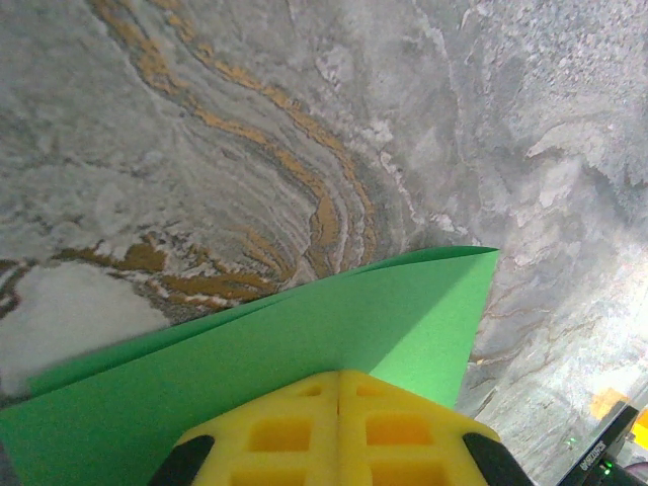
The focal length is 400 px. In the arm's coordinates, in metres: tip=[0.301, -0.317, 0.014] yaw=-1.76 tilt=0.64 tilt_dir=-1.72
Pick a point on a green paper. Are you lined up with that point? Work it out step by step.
Green paper: pixel (397, 319)
Where the gripper would land if lowered straight down: (331, 390)
Offset right in the image: about 0.018 m
Offset up in the image: about 0.014 m
Image right, in the arm's axes = (cos(yaw), sin(yaw)) = (cos(-1.76), sin(-1.76)) = (-0.188, -0.982)
Image up, in the arm's axes = (-sin(yaw), cos(yaw)) = (0.982, -0.188)
Move = offset right * image right + offset up * image up = 0.018 * (-0.188, -0.982) + 0.014 * (0.982, -0.188) = (0.010, -0.020) m
Goal = tip + move = (0.301, -0.317) + (0.010, -0.020) = (0.311, -0.337) m
Length of the move = sqrt(0.010^2 + (-0.020)^2) = 0.022 m
Lined up (within 0.02 m)? 0.022 >= 0.02, so no
